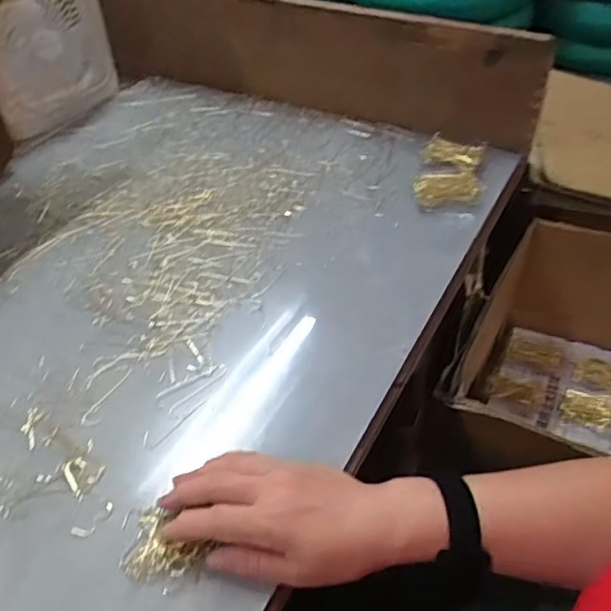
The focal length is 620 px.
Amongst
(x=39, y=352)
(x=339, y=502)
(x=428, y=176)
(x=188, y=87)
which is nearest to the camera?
(x=339, y=502)

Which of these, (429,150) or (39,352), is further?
(429,150)

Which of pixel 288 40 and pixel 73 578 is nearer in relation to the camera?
pixel 73 578

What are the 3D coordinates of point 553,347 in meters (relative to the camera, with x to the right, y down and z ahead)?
(0.358, 0.060, 0.896)

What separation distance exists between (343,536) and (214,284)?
311 mm

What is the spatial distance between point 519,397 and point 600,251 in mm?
362

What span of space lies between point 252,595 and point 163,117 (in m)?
0.733

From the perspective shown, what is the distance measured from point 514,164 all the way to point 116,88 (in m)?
0.647

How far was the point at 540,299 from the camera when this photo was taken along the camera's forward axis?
3.673 ft

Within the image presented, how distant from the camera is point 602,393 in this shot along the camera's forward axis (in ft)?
2.698

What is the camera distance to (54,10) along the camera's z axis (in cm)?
92.5

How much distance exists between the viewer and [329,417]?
1.642 ft

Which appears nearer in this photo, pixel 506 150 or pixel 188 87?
pixel 506 150

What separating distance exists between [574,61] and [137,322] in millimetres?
1129

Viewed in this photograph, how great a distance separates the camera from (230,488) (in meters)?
0.407

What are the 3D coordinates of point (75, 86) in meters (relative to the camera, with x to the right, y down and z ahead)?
(-0.343, -0.327, 0.926)

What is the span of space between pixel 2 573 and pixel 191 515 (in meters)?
0.133

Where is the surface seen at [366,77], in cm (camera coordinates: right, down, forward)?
(8.4, -31.4, 85.4)

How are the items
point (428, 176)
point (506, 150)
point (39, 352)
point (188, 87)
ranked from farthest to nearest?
1. point (188, 87)
2. point (506, 150)
3. point (428, 176)
4. point (39, 352)

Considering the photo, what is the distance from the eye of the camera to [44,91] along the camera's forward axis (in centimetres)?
89.9

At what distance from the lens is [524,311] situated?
114.2 cm

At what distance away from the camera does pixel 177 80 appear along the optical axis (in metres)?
1.024

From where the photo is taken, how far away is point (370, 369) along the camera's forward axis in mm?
542
